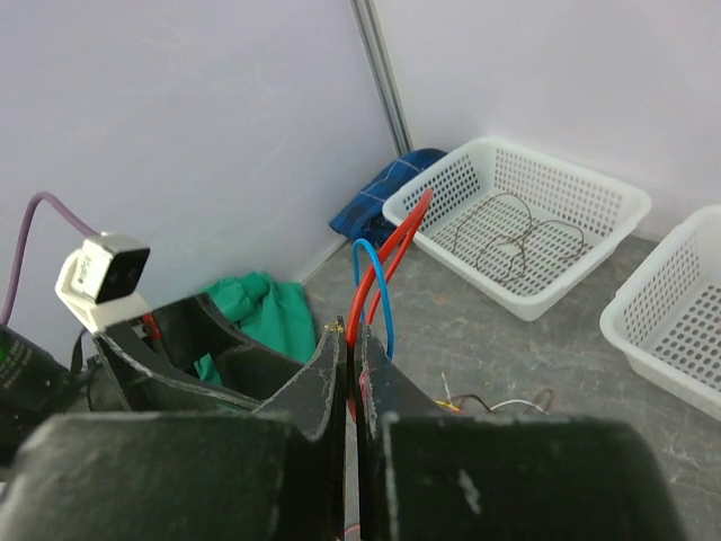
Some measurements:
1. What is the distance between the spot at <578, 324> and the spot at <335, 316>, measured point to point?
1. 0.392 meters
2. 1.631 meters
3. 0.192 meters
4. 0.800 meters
1
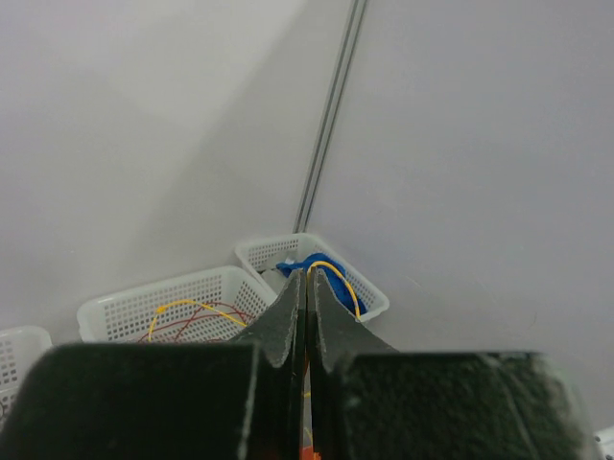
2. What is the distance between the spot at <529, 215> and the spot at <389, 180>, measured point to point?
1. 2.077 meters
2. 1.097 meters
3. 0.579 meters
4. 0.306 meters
4
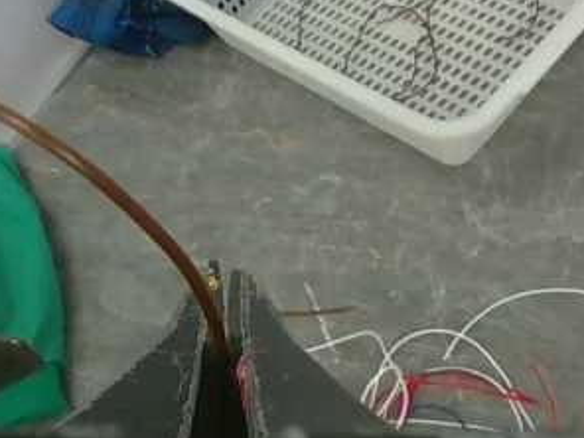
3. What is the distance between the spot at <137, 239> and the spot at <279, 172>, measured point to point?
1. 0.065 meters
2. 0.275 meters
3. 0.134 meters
3
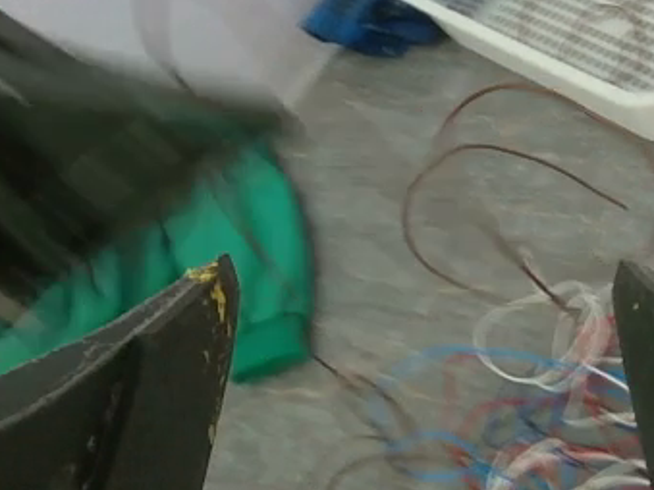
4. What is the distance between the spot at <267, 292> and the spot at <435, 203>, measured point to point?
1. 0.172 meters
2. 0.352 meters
1
